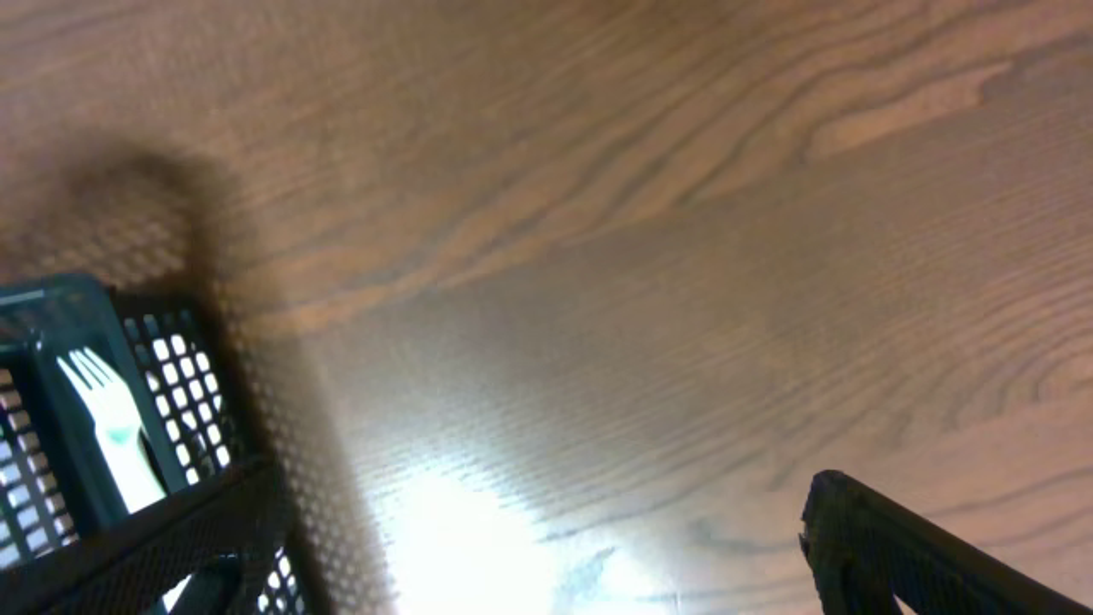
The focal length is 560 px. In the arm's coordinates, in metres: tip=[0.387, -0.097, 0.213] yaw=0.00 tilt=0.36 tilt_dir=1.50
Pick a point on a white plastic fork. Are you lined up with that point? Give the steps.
White plastic fork: at (99, 386)
Going straight down, the gripper lands at: (532, 339)
Error right in the picture ≈ -0.236 m
Error up in the picture ≈ -0.025 m
Picture right, in the arm's axes = (cos(yaw), sin(yaw)) = (cos(0.00), sin(0.00)) = (1.000, 0.000)
Picture up, in the arm's axes = (-sin(yaw), cos(yaw)) = (0.000, 1.000)
Move = error right × picture right + error up × picture up = -0.236 × (1.000, 0.000) + (-0.025) × (0.000, 1.000) = (-0.236, -0.025) m
Target = tip + move = (0.387, -0.097) + (-0.236, -0.025) = (0.151, -0.122) m
Distance to move = √((-0.236)² + (-0.025)²) = 0.237 m
Lined up (within 0.02 m)? 0.237 ≥ 0.02, so no
